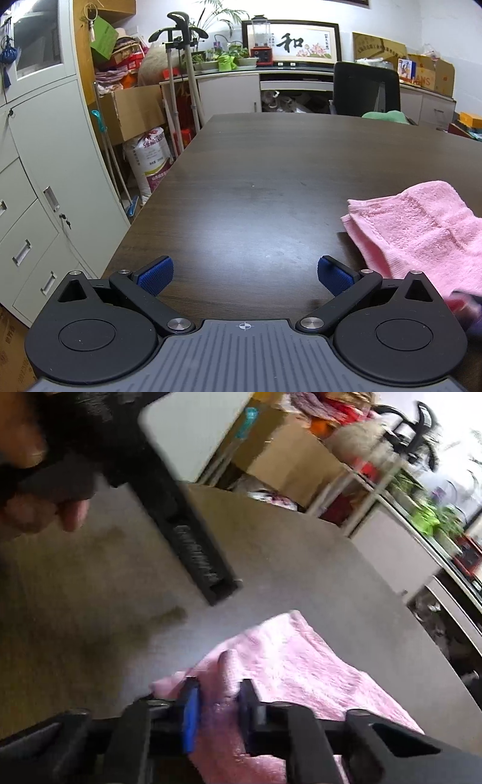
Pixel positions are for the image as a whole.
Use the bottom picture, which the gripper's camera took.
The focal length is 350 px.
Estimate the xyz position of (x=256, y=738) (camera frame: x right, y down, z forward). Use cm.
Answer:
(0.5, 3.9, 8.8)

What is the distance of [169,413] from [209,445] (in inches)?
9.14

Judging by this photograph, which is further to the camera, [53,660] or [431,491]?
[431,491]

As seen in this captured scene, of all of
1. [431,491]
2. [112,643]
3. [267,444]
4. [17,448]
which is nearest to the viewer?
[17,448]

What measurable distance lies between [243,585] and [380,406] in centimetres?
135.0

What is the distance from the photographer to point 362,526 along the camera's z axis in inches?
64.89

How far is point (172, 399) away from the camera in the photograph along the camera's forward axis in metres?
1.022

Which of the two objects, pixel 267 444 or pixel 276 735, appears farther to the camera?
pixel 267 444

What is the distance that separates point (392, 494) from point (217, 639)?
1.668 m

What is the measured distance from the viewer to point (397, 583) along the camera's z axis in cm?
153.5

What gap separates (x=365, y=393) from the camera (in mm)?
1936

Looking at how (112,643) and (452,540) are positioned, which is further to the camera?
(452,540)

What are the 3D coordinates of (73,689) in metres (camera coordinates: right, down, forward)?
(-0.080, 0.048, 0.152)

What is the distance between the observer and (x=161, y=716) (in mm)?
89

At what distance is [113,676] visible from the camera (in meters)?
0.172

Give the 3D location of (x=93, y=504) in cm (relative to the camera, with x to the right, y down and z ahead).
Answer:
(-12.2, -7.1, 27.3)

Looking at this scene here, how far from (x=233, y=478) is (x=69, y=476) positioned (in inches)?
66.36

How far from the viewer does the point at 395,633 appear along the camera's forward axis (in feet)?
1.555

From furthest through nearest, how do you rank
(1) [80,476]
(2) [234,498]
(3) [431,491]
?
(3) [431,491] > (2) [234,498] > (1) [80,476]

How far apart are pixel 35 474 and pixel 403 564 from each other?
5.302ft

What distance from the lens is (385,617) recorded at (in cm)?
49.4

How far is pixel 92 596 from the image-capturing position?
203 mm

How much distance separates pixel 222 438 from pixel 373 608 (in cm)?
100.7
